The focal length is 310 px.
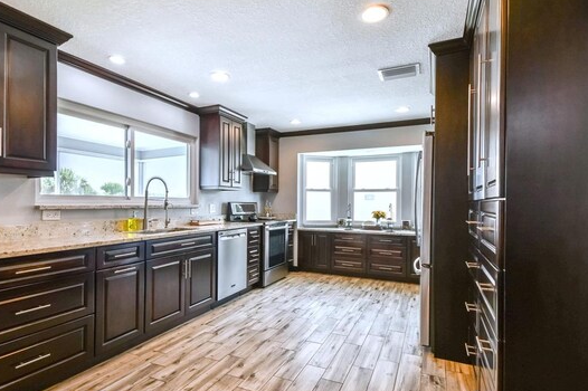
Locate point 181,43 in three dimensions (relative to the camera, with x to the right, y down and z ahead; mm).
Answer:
(-887, -1200, 2468)

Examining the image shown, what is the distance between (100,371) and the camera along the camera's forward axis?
2.21 meters

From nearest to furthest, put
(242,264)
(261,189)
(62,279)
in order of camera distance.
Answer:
(62,279), (242,264), (261,189)

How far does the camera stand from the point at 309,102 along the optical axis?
157 inches

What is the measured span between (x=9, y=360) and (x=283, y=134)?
4.71 metres

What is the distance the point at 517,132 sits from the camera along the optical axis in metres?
1.24

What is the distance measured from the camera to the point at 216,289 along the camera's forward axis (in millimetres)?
3520

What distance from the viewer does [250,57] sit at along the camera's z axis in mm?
2734

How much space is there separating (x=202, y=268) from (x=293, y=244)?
2399 mm

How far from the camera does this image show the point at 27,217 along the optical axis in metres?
2.41

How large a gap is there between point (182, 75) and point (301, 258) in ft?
11.7

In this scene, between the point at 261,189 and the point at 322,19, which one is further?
the point at 261,189

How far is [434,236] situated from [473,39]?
143 centimetres

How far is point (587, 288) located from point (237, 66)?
2.83 m

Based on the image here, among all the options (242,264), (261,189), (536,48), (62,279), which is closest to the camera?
(536,48)

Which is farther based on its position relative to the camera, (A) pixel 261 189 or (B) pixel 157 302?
(A) pixel 261 189

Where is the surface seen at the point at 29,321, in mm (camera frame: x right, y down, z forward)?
(-1613, 766, 1878)

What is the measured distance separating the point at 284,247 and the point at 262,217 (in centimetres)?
76

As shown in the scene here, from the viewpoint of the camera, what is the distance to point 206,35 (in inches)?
92.4

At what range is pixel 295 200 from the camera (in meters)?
5.68

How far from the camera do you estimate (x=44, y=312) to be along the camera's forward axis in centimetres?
195

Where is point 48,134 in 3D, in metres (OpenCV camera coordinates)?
(-1.80, -0.45, 2.28)

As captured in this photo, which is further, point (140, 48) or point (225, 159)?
point (225, 159)
